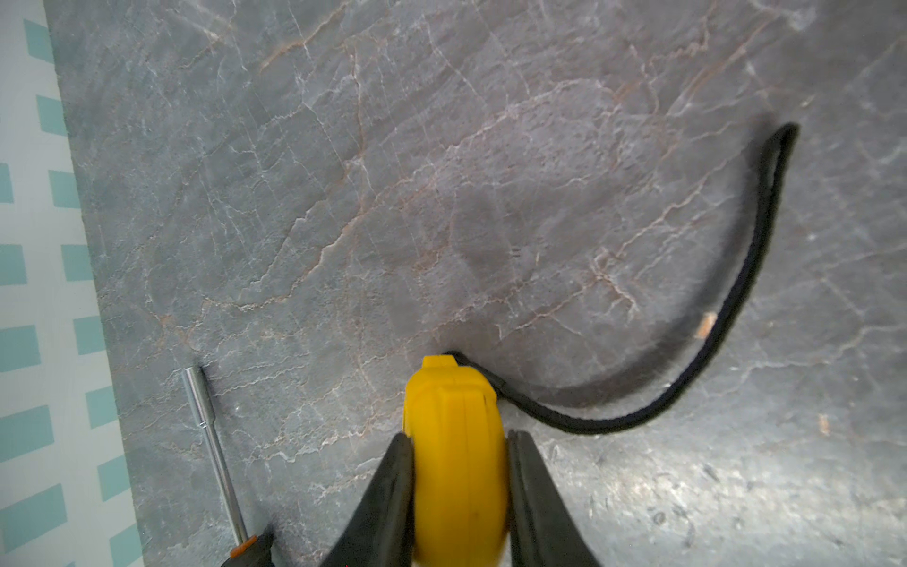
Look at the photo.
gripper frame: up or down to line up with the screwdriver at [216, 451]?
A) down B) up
A) down

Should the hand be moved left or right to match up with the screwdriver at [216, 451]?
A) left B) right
A) left

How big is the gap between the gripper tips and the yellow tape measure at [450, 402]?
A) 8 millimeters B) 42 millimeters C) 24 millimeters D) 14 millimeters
C) 24 millimeters

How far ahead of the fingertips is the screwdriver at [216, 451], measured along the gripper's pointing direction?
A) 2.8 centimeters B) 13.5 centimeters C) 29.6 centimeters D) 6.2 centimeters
D) 6.2 centimeters

